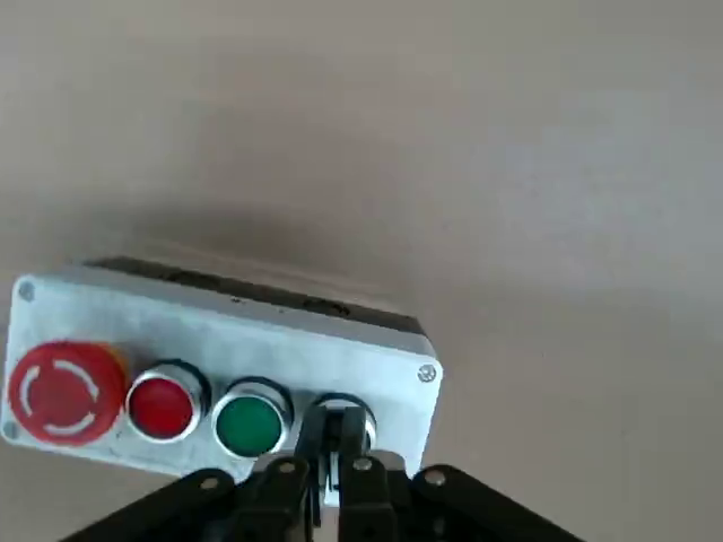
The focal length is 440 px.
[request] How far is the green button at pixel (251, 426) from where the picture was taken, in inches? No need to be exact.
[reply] 6 inches.
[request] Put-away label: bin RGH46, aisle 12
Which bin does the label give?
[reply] RGH46
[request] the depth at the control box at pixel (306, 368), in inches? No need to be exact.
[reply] 7 inches.
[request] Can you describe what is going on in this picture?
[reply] A pale grey box with a row of round buttons sits on a plain beige surface. A dark gripper reaches in from the bottom edge and covers part of the button at the right end of the row. The rest of the surface is empty.
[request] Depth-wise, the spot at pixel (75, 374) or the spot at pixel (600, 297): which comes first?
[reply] The spot at pixel (75, 374).
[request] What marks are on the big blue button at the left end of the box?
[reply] It's red, not blue, with white curved marks.
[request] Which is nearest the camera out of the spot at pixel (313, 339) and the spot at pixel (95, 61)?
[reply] The spot at pixel (313, 339).
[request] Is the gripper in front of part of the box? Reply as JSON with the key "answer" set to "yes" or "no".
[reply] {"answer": "yes"}
